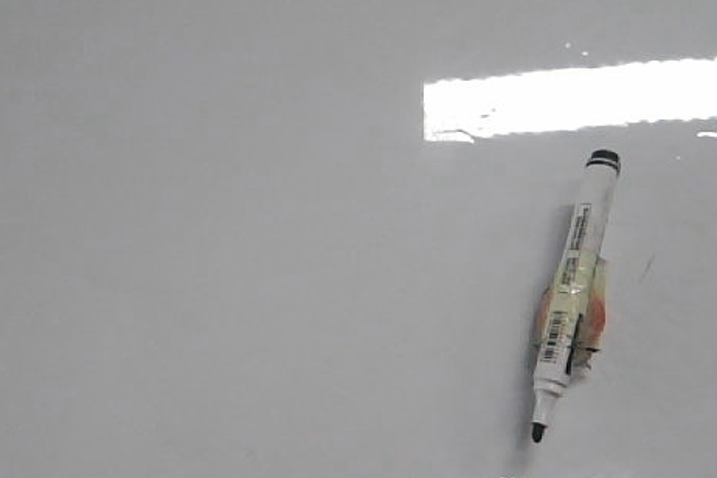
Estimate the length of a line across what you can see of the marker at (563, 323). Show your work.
True size ≈ 13.3 cm
Endpoints: (532, 432), (614, 152)
Size in the image = √((614 - 532)² + (432 - 152)²) = 292 px
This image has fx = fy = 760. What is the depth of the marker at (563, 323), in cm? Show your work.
Depth = focal length × true size / size in the image = 760 × 13.3 / 292 = 34.6 cm
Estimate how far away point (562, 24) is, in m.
0.41
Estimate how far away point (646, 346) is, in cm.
35.3
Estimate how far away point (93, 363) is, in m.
0.35
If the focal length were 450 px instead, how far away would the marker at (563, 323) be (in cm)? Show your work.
Depth = focal length × true size / size in the image = 450 × 13.3 / 292 = 20.5 cm
